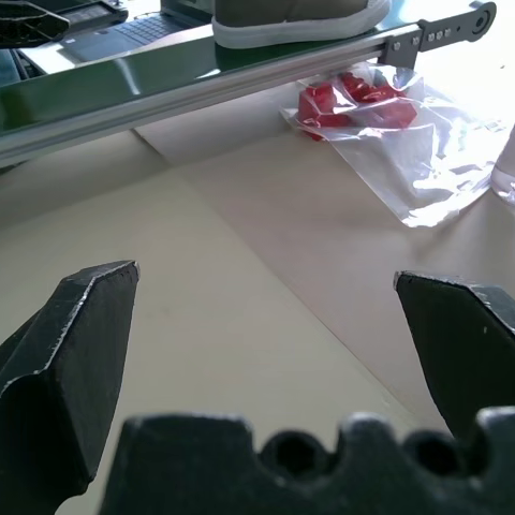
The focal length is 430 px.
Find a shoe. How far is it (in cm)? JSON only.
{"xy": [245, 24], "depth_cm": 35.8}
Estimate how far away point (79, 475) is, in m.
0.065
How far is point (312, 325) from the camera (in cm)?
24.1
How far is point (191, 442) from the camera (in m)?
0.046
